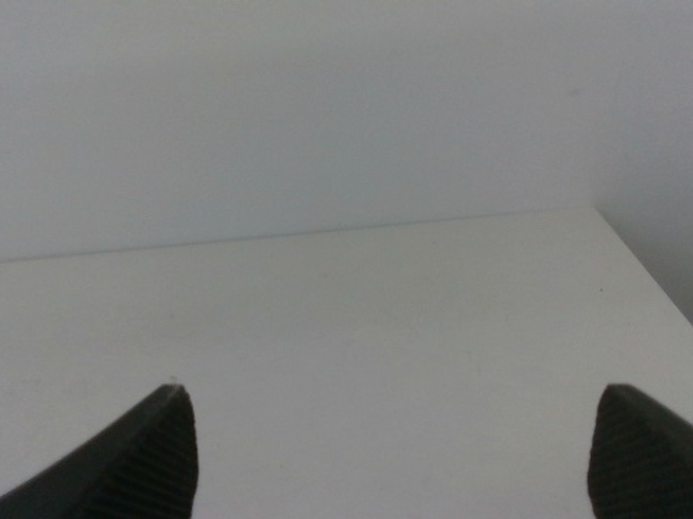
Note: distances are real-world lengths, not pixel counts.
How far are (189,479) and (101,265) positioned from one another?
0.560 metres

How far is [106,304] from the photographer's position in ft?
1.839

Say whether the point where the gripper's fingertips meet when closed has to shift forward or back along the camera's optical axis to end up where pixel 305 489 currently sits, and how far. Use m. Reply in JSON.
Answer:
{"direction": "forward", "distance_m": 0.225}

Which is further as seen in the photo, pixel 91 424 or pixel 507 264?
pixel 507 264

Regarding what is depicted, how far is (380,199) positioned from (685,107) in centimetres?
29.0

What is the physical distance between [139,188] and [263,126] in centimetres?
13.7

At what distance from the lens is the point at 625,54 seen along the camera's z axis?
57.8 cm

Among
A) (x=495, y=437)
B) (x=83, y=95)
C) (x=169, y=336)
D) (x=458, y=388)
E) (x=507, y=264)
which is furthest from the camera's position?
(x=83, y=95)

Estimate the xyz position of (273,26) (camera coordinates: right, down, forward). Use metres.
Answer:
(-0.063, -0.200, 0.564)

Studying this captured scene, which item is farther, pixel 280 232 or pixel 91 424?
pixel 280 232

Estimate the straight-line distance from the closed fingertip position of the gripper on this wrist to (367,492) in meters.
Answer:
0.235

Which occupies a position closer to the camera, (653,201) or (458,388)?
(458,388)

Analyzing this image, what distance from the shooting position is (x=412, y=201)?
2.093 ft

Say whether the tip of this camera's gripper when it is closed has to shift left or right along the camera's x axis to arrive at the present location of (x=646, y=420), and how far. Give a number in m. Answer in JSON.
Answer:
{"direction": "right", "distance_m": 0.037}

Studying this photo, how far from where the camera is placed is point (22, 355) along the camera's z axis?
0.500 metres

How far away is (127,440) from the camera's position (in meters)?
0.095

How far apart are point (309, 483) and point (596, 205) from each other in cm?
43.2

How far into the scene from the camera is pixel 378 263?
1.881ft

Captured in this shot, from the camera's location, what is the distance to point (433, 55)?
1.889 ft

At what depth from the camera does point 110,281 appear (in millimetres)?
599

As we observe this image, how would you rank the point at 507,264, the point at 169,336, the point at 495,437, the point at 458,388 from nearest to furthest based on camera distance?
1. the point at 495,437
2. the point at 458,388
3. the point at 169,336
4. the point at 507,264

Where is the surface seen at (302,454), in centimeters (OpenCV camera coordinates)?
(-2.5, 11.0, 36.7)

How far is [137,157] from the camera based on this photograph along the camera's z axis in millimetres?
616

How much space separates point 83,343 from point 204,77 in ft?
0.827

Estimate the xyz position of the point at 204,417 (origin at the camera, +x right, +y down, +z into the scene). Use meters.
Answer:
(-0.089, 0.099, 0.407)

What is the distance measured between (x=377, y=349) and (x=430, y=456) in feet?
0.367

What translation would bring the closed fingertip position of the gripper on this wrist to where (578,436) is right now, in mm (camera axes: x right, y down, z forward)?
(119, 64, 238)
